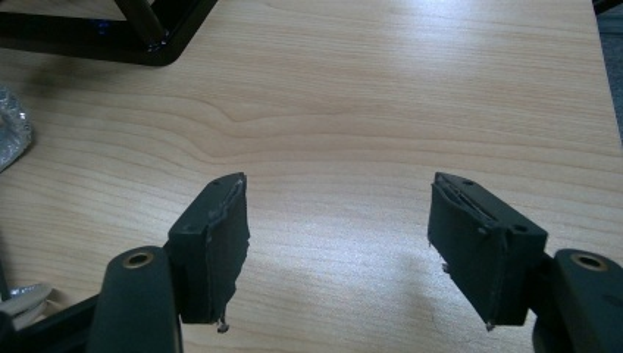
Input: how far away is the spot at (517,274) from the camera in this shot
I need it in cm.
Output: 7 cm
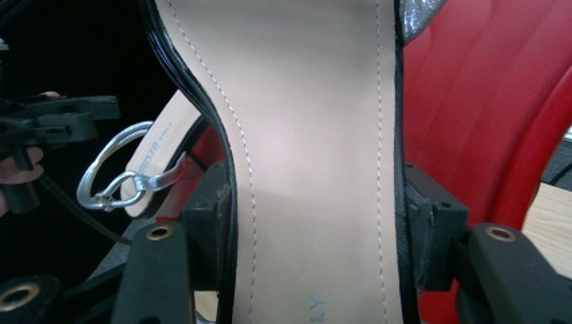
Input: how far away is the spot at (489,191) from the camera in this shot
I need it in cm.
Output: 13 cm
